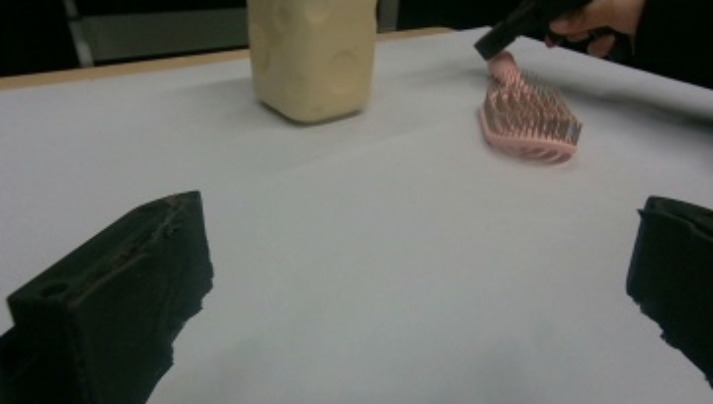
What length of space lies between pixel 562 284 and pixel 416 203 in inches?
3.70

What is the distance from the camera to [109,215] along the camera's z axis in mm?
234

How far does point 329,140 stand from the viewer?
0.33 meters

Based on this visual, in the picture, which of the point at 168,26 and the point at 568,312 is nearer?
the point at 568,312

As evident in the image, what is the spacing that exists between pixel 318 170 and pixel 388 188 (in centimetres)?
5.0

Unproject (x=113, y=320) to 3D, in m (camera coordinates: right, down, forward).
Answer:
(-0.035, 0.017, 0.063)

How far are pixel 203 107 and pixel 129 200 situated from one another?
13.7 centimetres

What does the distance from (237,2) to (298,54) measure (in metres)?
1.68

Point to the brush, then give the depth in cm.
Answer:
(532, 113), 33.5 cm

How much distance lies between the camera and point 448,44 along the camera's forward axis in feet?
1.96

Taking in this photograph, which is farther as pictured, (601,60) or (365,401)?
(601,60)

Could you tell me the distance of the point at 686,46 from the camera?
1.215ft

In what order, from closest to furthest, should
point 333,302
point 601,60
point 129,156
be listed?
point 333,302 → point 129,156 → point 601,60

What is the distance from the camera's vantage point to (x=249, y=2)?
0.32 metres

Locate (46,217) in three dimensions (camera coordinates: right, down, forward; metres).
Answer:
(-0.160, 0.008, 0.229)

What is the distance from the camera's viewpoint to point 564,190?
28.9 cm

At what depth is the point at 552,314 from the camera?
0.20 m

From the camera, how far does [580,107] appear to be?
42.5 cm
